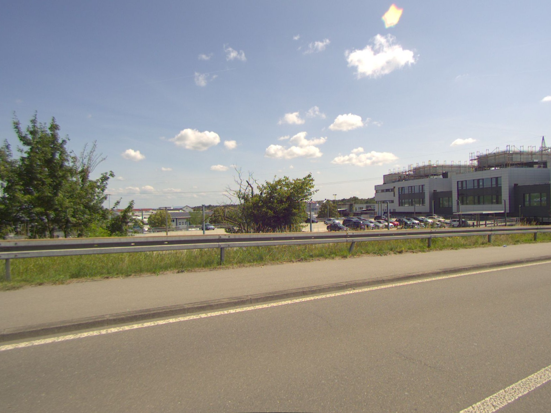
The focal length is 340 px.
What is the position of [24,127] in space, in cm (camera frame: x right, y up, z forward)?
(-686, 208, 937)

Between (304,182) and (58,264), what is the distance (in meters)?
7.46

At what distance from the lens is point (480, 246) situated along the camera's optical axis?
490 inches

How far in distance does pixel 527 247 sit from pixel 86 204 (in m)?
14.9

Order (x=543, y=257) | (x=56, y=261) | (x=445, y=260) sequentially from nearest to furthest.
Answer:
(x=56, y=261), (x=445, y=260), (x=543, y=257)

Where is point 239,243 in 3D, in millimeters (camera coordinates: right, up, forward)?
(-866, -871, 8262)

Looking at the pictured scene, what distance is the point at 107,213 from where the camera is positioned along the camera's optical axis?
969cm

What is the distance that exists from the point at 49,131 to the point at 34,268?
4.17m

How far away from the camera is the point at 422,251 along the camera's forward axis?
1101 cm

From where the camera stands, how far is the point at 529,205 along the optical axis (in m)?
78.8

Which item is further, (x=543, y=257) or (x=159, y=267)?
(x=543, y=257)

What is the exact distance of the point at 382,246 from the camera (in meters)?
10.8

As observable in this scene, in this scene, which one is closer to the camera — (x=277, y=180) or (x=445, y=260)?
(x=445, y=260)

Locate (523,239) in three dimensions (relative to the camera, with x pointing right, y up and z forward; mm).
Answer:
(11182, -1436, 15144)

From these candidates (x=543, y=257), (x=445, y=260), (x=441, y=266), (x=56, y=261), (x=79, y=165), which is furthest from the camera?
(x=543, y=257)

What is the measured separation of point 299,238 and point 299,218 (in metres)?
3.21

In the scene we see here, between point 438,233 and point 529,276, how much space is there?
493 cm

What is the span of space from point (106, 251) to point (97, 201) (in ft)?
12.9

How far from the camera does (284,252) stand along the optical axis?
939 centimetres

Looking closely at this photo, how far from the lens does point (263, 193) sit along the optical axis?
11.4 m

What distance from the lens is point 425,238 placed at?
40.5ft

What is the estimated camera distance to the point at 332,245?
10.3 meters

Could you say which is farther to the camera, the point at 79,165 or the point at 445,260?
the point at 79,165
